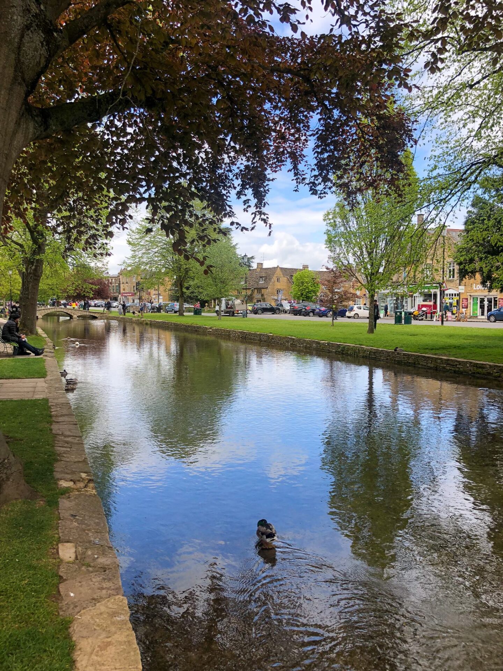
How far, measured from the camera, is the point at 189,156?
688 centimetres

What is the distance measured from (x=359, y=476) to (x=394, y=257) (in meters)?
12.6

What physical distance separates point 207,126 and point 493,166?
44.3 feet

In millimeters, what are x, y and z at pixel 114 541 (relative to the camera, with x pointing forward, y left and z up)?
(5070, 1424, -2138)

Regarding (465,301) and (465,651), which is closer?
(465,651)

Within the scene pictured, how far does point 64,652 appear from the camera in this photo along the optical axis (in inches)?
105

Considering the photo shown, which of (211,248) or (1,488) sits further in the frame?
(211,248)

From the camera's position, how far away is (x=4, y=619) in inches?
116

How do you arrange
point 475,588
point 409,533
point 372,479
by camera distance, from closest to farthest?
point 475,588 → point 409,533 → point 372,479

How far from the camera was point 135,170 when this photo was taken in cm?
691

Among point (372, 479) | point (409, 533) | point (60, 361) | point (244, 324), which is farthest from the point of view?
point (244, 324)

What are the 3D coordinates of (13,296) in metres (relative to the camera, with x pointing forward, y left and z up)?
(64.88, 31.63, 5.22)

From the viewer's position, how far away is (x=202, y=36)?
23.2ft

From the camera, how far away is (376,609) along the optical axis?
13.1 feet

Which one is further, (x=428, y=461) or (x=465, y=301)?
(x=465, y=301)

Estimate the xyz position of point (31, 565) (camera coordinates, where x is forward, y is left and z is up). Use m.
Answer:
(3.53, 1.59, -1.66)

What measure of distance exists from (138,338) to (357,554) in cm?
2737

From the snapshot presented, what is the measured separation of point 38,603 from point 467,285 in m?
63.5

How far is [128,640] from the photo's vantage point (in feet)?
9.22

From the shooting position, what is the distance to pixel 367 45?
6.61 m

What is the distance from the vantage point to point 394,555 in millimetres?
4801

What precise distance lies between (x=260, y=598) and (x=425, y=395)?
31.3 ft

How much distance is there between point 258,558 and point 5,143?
4.58 meters
